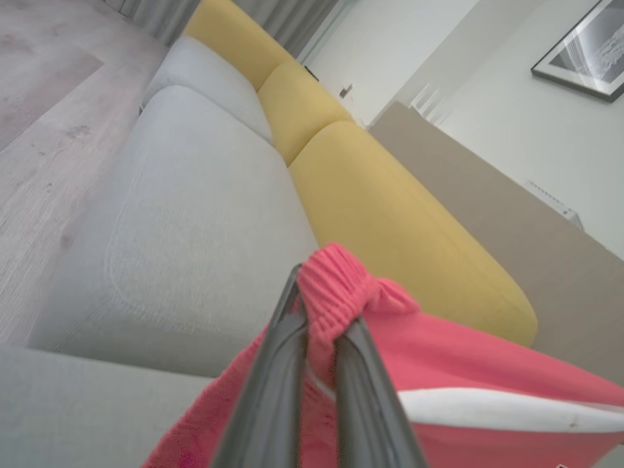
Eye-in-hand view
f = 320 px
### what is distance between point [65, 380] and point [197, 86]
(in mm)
1294

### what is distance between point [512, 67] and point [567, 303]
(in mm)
1277

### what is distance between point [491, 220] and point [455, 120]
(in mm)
862

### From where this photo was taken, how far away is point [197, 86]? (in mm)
1319

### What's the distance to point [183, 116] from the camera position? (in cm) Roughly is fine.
97

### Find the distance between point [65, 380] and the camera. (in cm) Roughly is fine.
29

